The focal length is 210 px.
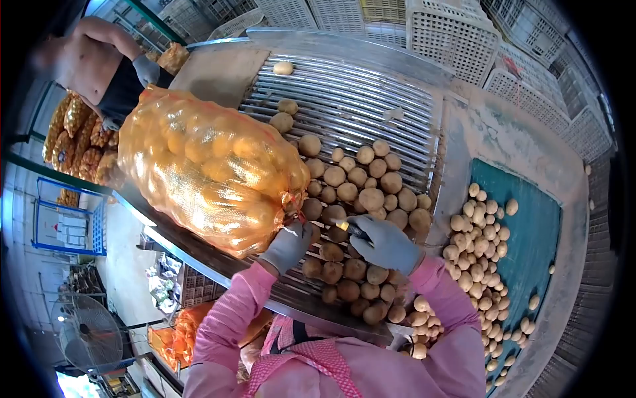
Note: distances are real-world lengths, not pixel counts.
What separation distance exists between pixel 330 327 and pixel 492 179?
0.80 metres

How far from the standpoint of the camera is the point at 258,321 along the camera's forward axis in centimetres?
107.3

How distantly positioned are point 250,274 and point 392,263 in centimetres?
24.9

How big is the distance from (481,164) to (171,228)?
1161 mm

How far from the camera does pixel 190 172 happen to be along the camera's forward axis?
317 millimetres

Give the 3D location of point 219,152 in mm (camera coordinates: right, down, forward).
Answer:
(-155, -87, 319)

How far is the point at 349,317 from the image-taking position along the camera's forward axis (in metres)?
0.46

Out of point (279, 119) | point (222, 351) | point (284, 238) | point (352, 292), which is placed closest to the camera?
point (222, 351)

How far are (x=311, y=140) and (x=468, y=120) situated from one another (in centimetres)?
62.3

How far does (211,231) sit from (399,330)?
0.52 m

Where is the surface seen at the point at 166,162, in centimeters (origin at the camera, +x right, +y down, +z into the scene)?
(-28.1, -8.1, 32.2)

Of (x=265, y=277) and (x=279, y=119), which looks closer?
(x=265, y=277)

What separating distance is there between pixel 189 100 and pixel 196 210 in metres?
0.30

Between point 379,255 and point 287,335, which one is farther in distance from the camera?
point 287,335

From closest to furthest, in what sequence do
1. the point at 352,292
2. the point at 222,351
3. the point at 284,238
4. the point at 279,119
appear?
the point at 222,351, the point at 284,238, the point at 352,292, the point at 279,119

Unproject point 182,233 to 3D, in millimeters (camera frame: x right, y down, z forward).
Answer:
(-414, 98, 568)

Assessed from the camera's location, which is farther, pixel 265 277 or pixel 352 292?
pixel 352 292

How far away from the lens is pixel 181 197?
0.32 m

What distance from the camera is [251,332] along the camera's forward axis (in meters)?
1.00

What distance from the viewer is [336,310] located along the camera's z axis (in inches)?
18.63

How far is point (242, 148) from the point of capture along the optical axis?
32.0 cm

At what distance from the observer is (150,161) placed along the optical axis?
333 mm

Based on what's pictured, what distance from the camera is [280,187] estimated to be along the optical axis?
0.35 meters
